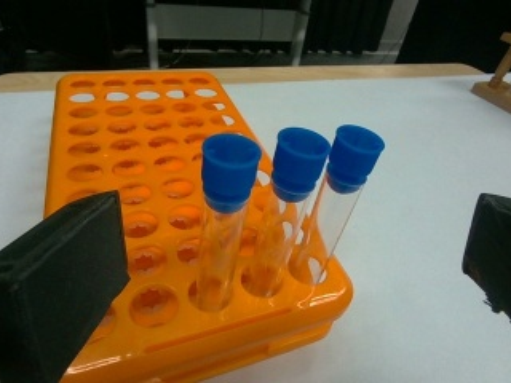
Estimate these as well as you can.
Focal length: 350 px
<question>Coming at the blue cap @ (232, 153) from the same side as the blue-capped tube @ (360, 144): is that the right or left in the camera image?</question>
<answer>Right.</answer>
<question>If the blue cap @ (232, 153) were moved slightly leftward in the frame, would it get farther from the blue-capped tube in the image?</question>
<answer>Yes.</answer>
